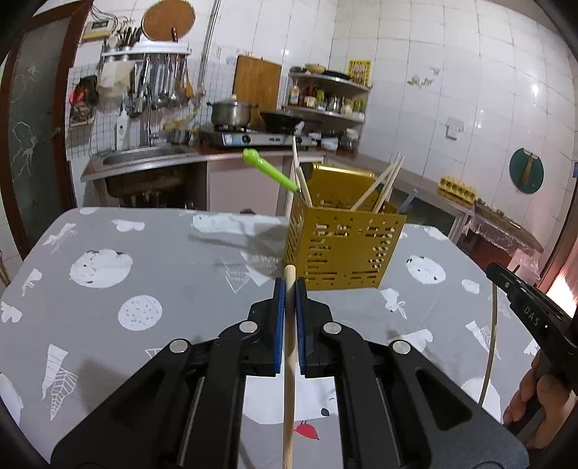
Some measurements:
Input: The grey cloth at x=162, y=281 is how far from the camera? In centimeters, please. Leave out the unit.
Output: 27.2
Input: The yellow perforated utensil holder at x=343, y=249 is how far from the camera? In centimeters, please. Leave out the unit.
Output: 29.0
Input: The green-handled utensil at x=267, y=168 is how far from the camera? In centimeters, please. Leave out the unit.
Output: 26.0
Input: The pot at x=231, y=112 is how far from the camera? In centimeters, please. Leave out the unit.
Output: 113.0
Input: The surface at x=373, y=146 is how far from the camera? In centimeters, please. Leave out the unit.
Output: 184.7
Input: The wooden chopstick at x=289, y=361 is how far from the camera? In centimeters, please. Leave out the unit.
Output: 10.0
